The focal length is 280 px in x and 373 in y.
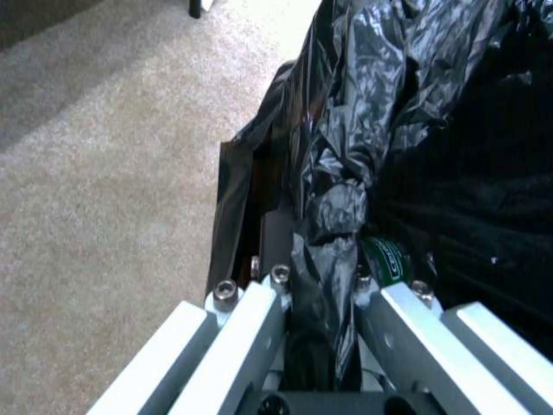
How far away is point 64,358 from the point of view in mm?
326

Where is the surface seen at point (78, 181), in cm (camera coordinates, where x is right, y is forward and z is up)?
(-28.8, 40.6, 2.7)

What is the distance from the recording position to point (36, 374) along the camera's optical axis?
0.31 m

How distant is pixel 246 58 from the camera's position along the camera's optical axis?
0.62 meters

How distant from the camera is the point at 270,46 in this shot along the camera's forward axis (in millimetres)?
667

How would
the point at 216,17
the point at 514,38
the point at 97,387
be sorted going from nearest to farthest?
the point at 514,38 → the point at 97,387 → the point at 216,17

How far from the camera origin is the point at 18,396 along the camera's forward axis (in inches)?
11.89

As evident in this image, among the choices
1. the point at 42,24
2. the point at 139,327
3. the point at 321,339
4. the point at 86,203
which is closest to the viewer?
the point at 321,339

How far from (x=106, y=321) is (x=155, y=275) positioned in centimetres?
7.1

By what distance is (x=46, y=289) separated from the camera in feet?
1.13

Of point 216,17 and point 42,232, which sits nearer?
point 42,232

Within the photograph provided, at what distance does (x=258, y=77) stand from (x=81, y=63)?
327 mm

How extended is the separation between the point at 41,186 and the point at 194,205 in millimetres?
207

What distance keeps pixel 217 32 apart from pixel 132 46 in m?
0.18

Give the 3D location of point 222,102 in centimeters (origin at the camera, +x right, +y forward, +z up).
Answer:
(-10.5, 55.3, 15.3)

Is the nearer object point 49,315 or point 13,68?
point 49,315

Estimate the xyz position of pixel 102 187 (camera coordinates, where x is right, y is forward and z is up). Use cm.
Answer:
(-25.7, 41.4, 2.0)

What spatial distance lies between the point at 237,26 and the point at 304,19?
205 millimetres

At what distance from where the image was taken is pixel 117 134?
1.495ft

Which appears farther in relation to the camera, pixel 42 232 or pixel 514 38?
pixel 42 232

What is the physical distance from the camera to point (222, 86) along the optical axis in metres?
0.57

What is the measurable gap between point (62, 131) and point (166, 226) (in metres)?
0.20

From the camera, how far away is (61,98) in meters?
0.45
